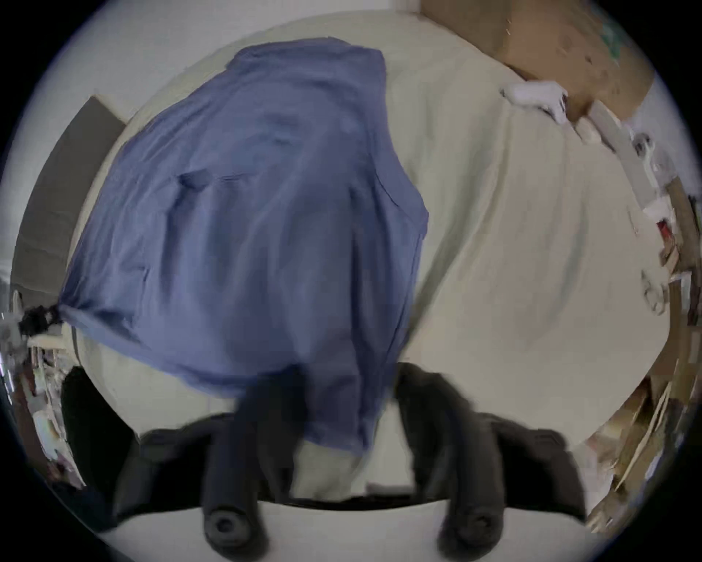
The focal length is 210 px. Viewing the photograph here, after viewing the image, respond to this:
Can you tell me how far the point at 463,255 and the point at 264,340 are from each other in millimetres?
128

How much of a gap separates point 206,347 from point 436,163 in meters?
0.20

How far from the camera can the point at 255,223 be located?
0.12 metres

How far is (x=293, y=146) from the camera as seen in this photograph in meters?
0.12

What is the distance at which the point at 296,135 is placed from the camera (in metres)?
0.12

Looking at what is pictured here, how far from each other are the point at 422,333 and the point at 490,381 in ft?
0.19

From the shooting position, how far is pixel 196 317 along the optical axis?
0.362ft

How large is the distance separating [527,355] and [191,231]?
9.67 inches

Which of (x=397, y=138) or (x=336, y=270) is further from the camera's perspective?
(x=397, y=138)

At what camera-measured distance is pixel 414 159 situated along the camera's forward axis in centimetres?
13.1

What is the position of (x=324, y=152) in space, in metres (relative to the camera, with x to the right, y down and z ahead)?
(-0.017, -0.084, 0.117)

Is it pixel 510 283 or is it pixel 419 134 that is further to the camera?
pixel 419 134

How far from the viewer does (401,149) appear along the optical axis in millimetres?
133

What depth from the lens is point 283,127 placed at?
117 millimetres

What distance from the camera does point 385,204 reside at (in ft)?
0.37

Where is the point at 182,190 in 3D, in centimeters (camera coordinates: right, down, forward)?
(-13.6, -7.4, 12.1)

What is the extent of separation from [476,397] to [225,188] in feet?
0.70

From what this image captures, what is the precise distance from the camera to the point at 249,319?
0.363 feet

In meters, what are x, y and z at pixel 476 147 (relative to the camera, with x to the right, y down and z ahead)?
(0.104, -0.111, 0.128)

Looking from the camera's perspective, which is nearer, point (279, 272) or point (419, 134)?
point (279, 272)

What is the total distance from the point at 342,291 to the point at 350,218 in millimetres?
41
